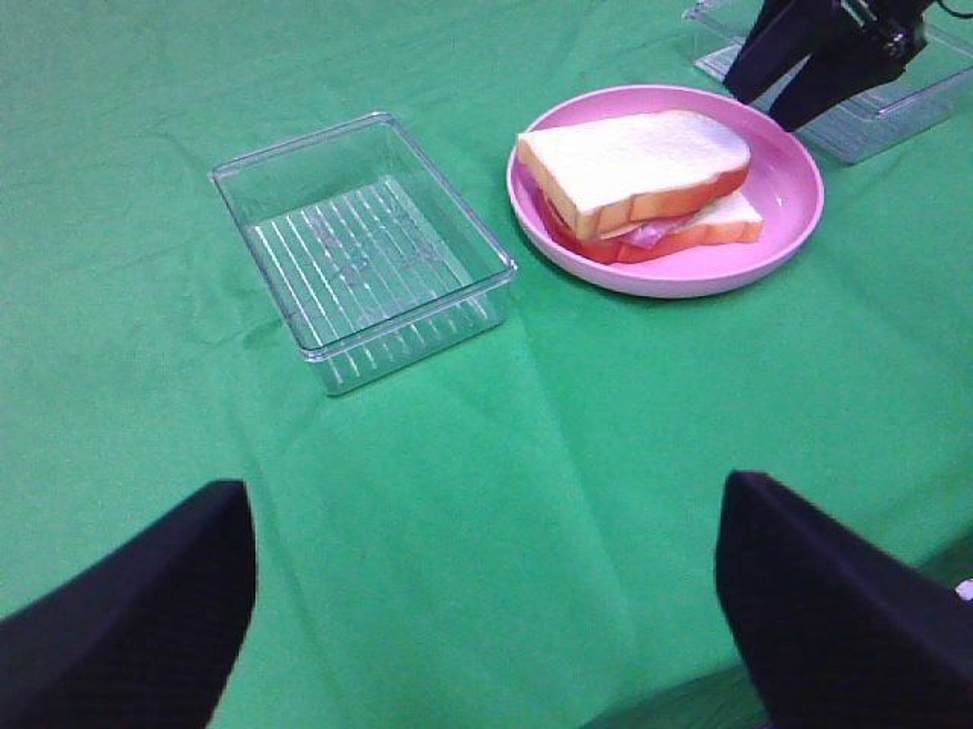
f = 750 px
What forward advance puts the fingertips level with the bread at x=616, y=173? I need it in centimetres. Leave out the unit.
38.1
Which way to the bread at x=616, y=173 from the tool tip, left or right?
right
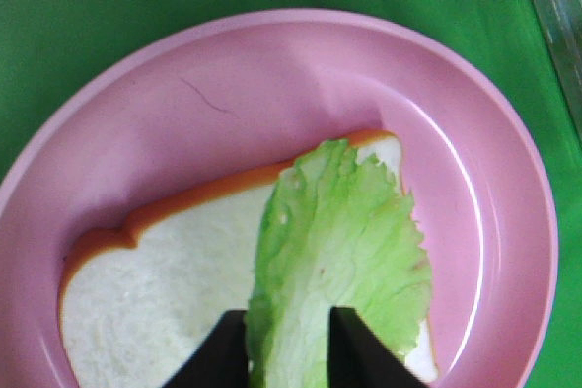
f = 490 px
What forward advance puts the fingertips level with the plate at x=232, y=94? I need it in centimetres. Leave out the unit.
6.6
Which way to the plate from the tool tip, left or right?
left
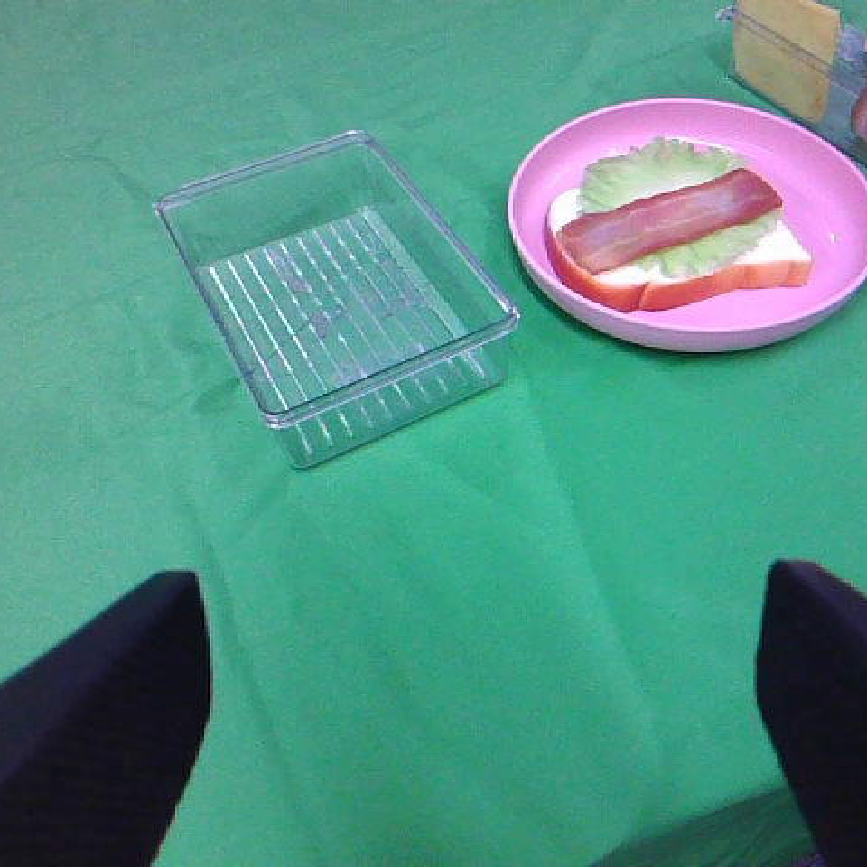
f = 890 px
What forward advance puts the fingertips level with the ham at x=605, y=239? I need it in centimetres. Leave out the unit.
39.3
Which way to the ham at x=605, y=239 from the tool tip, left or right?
right
